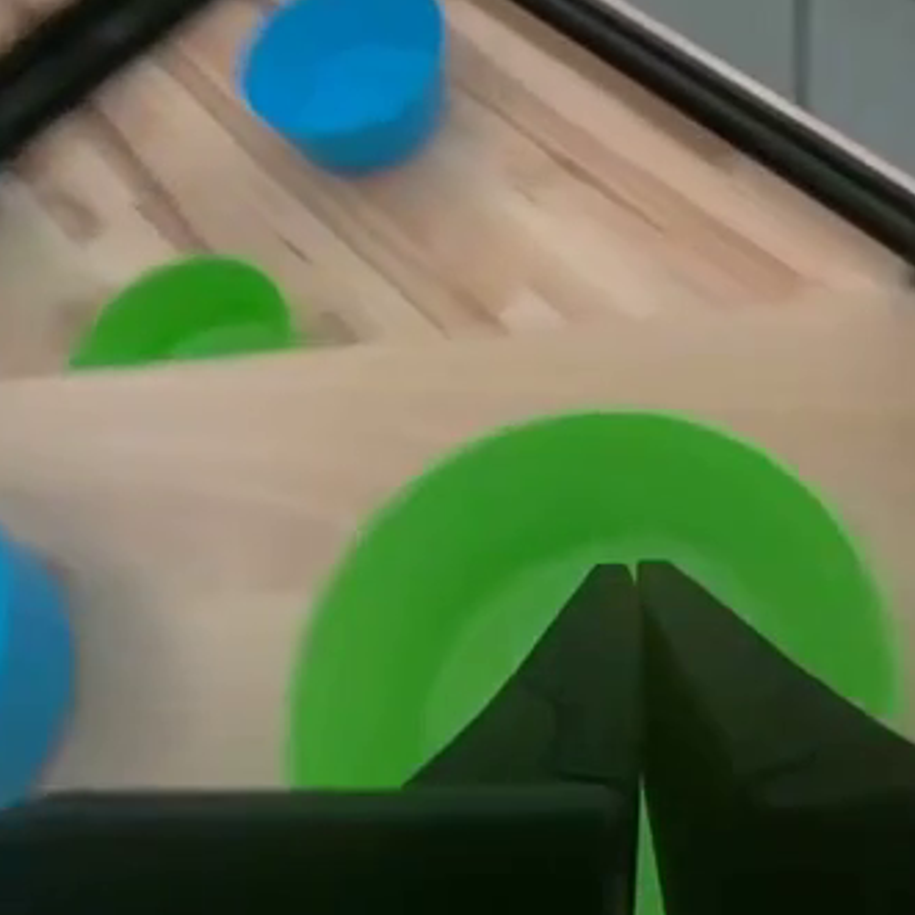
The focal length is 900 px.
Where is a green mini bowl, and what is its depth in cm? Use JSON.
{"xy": [203, 308], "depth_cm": 45.5}
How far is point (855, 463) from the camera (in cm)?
24.2
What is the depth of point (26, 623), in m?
0.225
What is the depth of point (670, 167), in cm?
47.2
